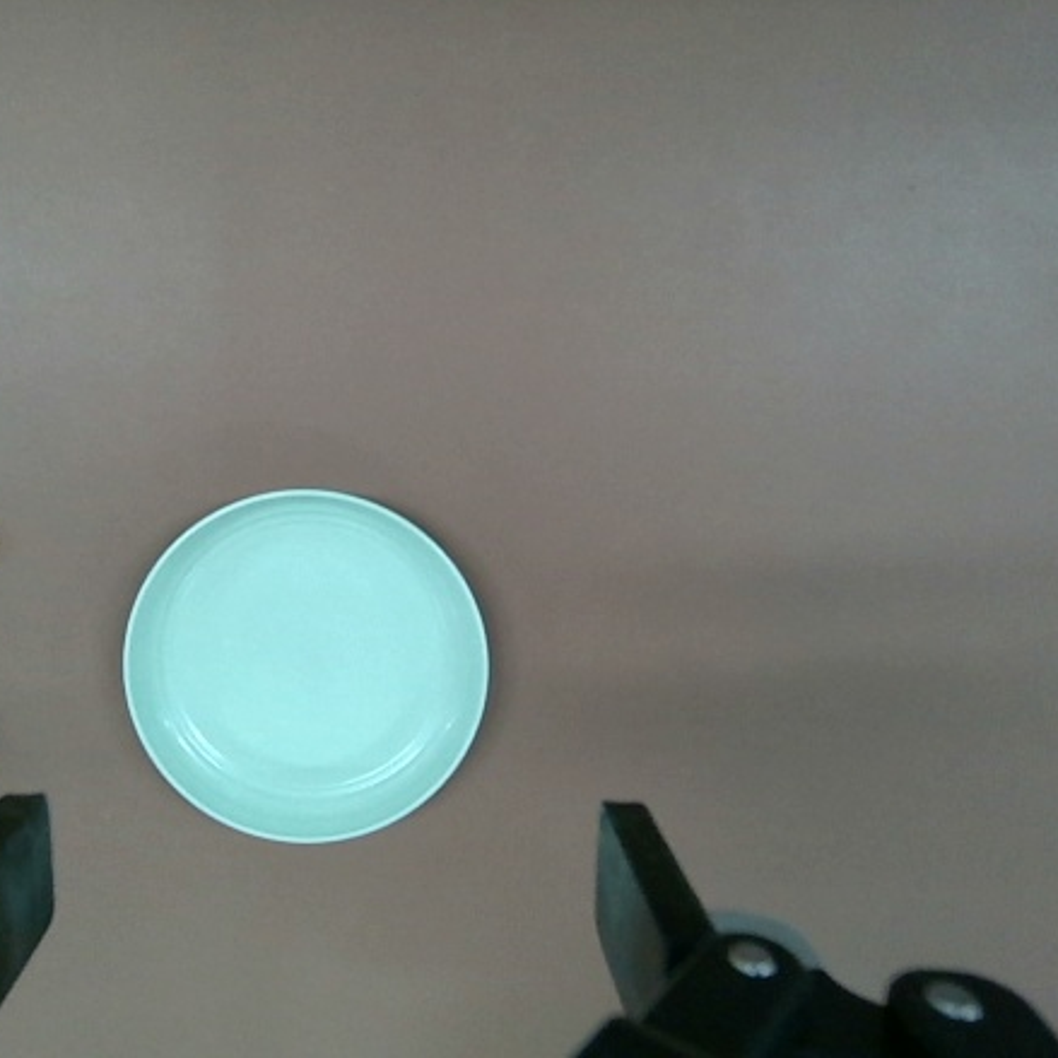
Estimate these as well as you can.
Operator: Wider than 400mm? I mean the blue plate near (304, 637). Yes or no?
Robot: No
